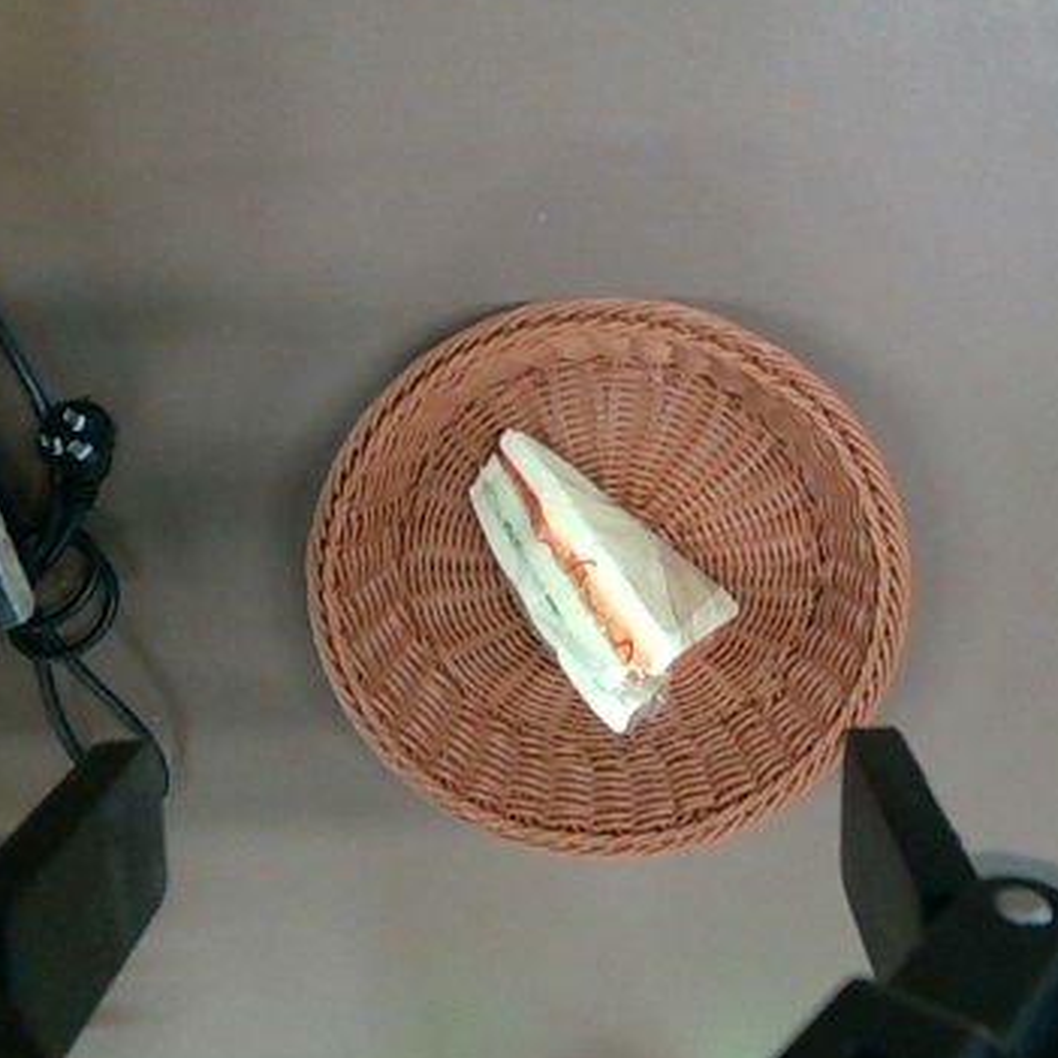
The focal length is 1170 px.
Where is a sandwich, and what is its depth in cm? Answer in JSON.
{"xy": [616, 598], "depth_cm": 51.3}
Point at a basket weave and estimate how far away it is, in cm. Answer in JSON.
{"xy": [700, 426], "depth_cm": 58.7}
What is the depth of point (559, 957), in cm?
67.5
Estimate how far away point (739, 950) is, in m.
0.68
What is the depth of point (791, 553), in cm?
60.5
